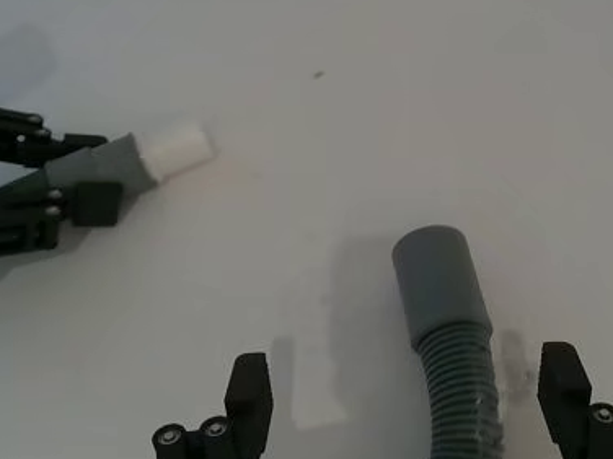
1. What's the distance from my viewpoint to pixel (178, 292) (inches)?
About 9.9 inches.
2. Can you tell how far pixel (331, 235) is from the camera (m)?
About 0.262 meters.
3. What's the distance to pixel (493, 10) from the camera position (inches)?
About 13.3 inches.
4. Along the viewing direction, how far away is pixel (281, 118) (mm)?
About 306 millimeters.
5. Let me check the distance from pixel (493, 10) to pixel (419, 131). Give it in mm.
About 99 millimeters.
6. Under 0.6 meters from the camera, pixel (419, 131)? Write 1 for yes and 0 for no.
1
